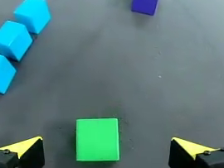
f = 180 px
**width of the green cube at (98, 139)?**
1.2 inches

